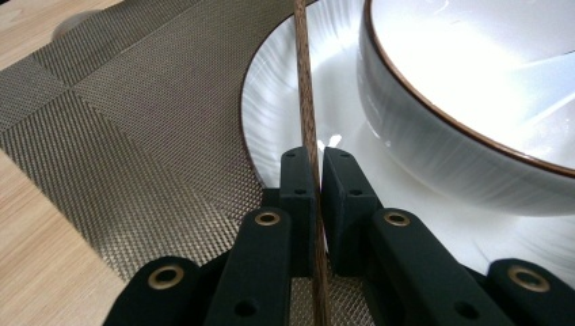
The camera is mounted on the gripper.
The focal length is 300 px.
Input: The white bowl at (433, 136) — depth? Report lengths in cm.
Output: Somewhere near 8.2 centimeters.
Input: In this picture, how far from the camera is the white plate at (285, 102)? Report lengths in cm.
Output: About 16.0 centimeters from the camera.
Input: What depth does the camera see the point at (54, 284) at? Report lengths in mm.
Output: That's 129 millimeters.
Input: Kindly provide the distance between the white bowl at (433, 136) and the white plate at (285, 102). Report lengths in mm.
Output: ~92 millimeters
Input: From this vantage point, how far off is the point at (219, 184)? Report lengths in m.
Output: 0.152 meters.
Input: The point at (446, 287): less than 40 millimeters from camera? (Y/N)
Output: N
